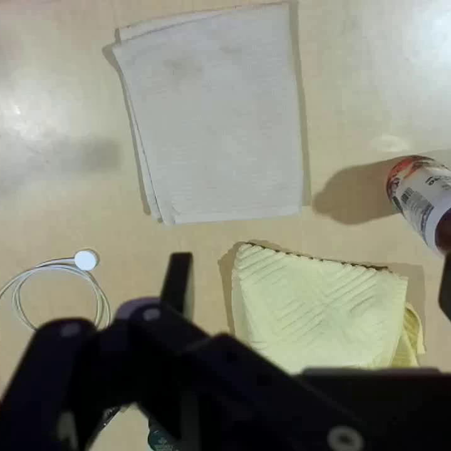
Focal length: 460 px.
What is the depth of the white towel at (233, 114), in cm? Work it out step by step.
Actual span: about 18.5 cm
Edges: (132, 126), (298, 107)
Apparent span = sqrt((298 - 132)^2 + (126 - 107)^2) = 167 px
Distance = focal length * actual span / apparent span = 460 * 18.5 / 167 = 51.0 cm
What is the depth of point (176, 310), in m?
0.120
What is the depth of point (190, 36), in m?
0.480
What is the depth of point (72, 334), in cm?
10.4
